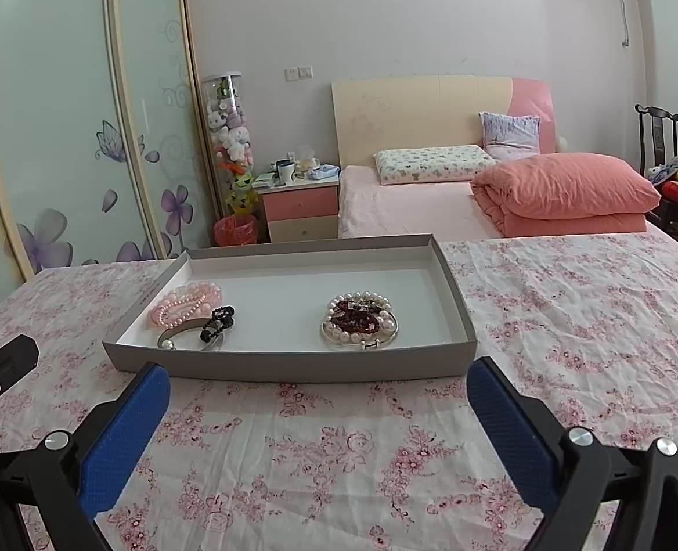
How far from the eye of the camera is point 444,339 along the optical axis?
11.93 inches

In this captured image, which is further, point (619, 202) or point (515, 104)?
point (515, 104)

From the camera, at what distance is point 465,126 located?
79.90 inches

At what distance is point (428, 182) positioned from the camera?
1772mm

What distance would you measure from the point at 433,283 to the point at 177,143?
192.3 cm

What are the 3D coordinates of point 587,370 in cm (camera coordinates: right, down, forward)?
(20.8, 8.1, 23.9)

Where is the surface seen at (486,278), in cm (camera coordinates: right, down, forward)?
(16.9, 0.5, 38.7)

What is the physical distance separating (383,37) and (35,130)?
1956 millimetres

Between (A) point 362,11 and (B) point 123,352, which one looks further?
(A) point 362,11

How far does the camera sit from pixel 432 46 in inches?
73.68

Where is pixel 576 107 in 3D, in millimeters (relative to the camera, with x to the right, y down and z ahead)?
(1751, -1189, 1973)

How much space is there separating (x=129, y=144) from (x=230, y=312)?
1.45 m

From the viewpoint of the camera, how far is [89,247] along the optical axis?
3.717ft

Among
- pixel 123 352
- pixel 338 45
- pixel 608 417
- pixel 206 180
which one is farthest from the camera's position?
pixel 206 180

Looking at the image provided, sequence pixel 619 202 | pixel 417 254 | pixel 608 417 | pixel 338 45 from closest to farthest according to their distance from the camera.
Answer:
pixel 608 417 → pixel 417 254 → pixel 619 202 → pixel 338 45

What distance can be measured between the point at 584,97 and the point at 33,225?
3.22m

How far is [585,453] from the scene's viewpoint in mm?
58

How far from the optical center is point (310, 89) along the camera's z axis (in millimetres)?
2035

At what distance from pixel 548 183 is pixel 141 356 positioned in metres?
1.24

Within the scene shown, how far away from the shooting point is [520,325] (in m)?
0.31

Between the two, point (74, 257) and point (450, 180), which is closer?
point (74, 257)

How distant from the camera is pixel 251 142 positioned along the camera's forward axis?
2.20 m

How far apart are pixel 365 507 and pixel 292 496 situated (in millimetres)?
44
